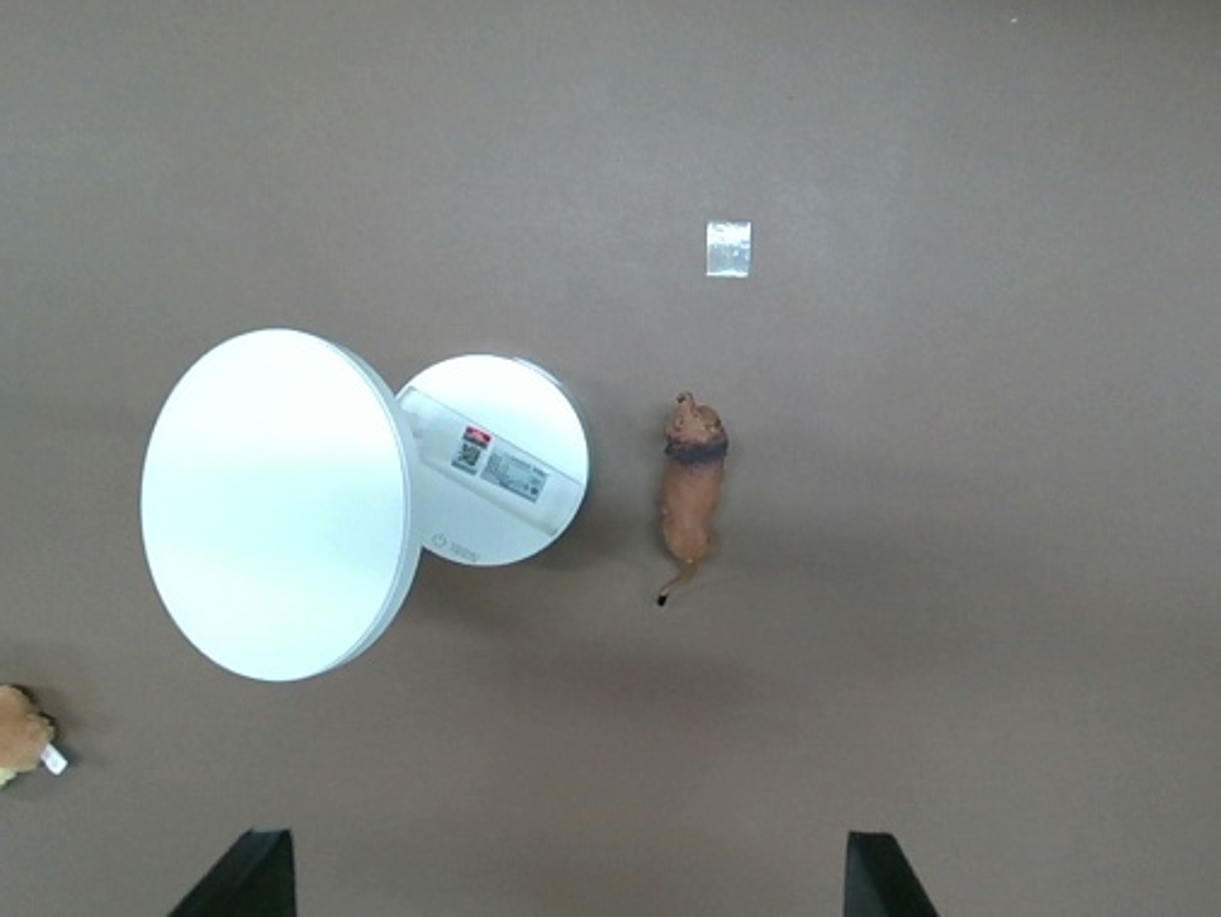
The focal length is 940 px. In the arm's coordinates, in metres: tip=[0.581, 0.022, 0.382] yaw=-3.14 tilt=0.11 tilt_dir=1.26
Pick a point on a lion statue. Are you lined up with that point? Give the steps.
Lion statue: pixel (688, 491)
Where the gripper would land: (637, 478)
Error right in the image ~ 0.028 m
Error up in the image ~ 0.002 m
Image right, in the arm's axes = (cos(yaw), sin(yaw)) = (cos(-3.14), sin(-3.14)) = (-1.000, -0.002)
Image up, in the arm's axes = (-sin(yaw), cos(yaw)) = (0.002, -1.000)
Move = error right * image right + error up * image up = 0.028 * (-1.000, -0.002) + 0.002 * (0.002, -1.000) = (-0.028, -0.002) m
Target = tip + move = (0.581, 0.022) + (-0.028, -0.002) = (0.553, 0.020) m
Distance to move = sqrt((-0.028)**2 + (-0.002)**2) = 0.028 m
Lined up (within 0.02 m)? 0.028 >= 0.02, so no
